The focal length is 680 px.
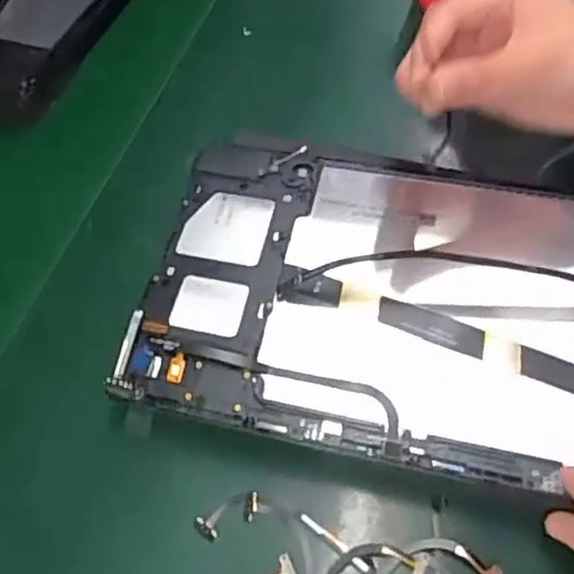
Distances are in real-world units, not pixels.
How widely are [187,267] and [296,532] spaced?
128 mm

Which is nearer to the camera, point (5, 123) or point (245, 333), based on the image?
point (245, 333)

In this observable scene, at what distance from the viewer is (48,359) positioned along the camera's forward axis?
35.5 cm

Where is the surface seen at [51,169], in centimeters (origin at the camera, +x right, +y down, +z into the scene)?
(-14.9, -7.4, 42.0)

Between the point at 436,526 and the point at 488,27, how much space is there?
21.9 centimetres

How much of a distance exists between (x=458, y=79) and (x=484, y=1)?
4.6 cm

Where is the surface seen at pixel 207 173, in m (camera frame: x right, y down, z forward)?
(-0.043, -0.062, 0.363)

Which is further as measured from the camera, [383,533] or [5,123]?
[5,123]

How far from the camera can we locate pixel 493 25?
0.310 meters

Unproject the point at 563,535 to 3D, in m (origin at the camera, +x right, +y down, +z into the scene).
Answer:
(0.101, 0.090, 0.268)

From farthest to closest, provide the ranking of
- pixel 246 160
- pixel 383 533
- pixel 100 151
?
pixel 100 151 → pixel 246 160 → pixel 383 533

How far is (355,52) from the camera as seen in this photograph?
0.460 m

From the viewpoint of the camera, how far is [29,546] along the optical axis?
31.1 cm

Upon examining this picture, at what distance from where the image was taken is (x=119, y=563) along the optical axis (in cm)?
29.8

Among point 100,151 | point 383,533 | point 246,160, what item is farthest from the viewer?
point 100,151

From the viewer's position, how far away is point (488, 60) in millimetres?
289

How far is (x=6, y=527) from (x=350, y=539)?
15.2cm

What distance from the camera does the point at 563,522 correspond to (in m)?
0.269

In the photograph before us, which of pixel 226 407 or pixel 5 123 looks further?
pixel 5 123

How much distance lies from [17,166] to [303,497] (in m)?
0.272

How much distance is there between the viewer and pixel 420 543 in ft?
0.939

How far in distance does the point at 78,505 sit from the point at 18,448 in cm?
4.1

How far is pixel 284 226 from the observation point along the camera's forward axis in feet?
1.137
